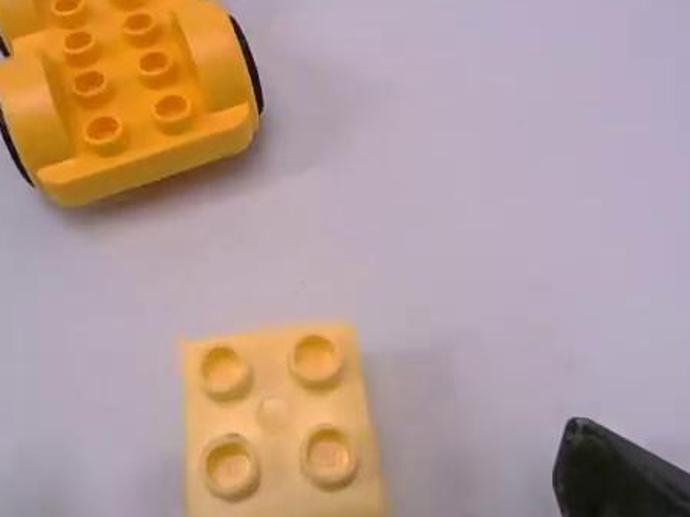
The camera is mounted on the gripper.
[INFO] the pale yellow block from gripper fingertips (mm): 7
